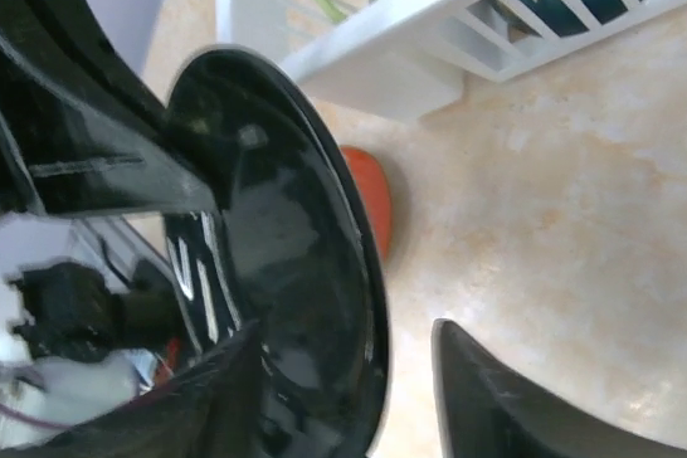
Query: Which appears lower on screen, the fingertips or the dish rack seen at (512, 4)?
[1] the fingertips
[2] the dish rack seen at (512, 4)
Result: 1
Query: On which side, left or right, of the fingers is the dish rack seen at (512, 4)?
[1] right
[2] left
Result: 1
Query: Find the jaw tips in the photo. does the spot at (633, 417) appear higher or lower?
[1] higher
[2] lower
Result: 2
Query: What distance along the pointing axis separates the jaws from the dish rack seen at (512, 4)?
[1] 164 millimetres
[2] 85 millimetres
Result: 1
